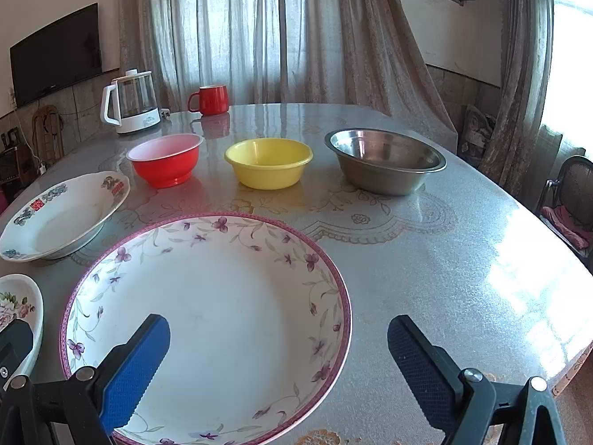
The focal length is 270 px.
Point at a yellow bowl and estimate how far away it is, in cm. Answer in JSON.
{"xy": [270, 157], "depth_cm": 39.5}
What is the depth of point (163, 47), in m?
1.435
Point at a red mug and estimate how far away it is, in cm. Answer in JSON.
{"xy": [213, 101], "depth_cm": 70.4}
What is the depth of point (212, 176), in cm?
38.7
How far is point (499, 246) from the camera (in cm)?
25.4
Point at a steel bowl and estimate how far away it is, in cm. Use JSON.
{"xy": [413, 159], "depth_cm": 35.9}
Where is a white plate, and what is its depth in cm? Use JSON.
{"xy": [255, 306], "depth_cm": 19.5}
